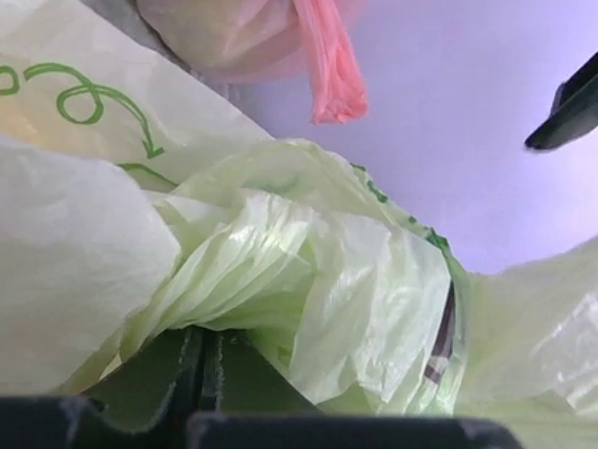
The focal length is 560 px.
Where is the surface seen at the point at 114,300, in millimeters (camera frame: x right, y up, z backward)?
(-36, -15, -104)

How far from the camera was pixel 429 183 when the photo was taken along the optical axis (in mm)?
676

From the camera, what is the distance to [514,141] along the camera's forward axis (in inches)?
24.66

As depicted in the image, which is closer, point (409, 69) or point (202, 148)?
point (202, 148)

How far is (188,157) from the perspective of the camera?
0.512 feet

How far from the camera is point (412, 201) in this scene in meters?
0.69

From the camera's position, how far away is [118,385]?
0.267ft

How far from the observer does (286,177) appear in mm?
147

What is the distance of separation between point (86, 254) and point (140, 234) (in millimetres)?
11

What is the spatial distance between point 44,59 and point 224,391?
117 mm

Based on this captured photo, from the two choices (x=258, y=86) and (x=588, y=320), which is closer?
(x=588, y=320)

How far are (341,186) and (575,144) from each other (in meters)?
0.54

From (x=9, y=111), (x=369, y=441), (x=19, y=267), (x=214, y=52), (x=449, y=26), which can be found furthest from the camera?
(x=449, y=26)

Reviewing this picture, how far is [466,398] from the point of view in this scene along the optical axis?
0.16m

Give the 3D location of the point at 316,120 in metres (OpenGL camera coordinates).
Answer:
(0.011, 0.069, -0.375)

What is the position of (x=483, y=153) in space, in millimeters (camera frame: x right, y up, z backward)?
(201, 78, -641)

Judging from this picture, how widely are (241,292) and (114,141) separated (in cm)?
6.6

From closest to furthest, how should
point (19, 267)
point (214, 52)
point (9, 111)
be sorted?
point (19, 267) → point (9, 111) → point (214, 52)

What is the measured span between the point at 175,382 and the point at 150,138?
8.9 centimetres

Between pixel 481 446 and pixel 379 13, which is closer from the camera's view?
pixel 481 446

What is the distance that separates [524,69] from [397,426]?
0.61 metres

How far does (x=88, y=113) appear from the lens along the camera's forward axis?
5.97 inches

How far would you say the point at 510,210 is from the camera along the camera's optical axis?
26.42 inches
